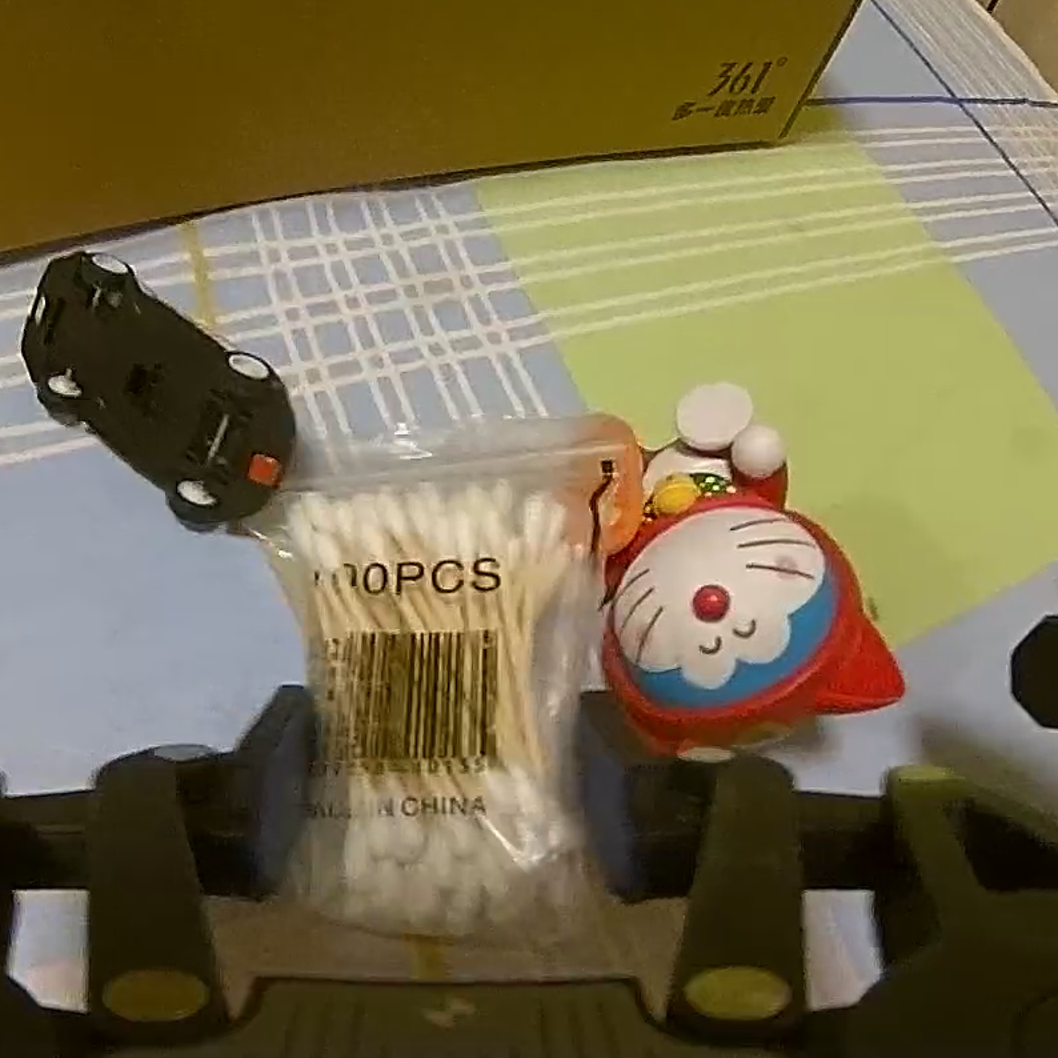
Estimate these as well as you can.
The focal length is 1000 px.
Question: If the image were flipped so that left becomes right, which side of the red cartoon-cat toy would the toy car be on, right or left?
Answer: Right.

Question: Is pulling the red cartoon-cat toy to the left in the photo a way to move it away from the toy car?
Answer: No.

